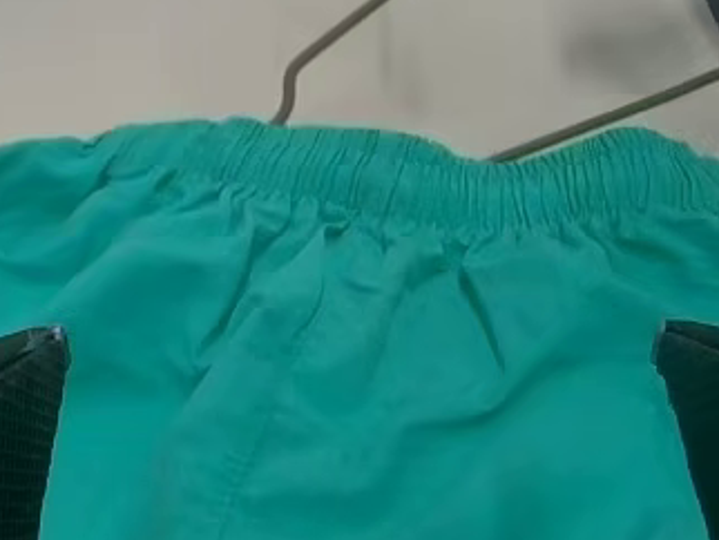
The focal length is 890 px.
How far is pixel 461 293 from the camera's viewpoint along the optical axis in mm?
227

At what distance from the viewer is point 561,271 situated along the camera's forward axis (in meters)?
0.22

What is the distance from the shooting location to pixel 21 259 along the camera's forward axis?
258 millimetres

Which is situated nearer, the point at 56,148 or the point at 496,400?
the point at 496,400

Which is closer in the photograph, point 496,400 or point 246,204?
point 496,400

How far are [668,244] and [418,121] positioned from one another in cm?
12.1

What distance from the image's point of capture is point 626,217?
23.4 centimetres

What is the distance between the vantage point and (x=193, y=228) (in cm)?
25.2

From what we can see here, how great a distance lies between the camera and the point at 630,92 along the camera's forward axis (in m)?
0.32

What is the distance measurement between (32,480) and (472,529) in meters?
0.11

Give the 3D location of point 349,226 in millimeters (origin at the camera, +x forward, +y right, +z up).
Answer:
(248, -3, 12)

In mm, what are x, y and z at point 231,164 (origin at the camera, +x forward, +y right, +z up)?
(269, -40, 33)

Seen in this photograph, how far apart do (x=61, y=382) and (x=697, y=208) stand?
0.18m

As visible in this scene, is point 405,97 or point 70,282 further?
point 405,97

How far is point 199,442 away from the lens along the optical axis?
194 millimetres

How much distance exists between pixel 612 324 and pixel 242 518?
0.10m

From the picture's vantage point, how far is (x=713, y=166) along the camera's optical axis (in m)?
0.24

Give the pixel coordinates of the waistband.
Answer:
(472,170)
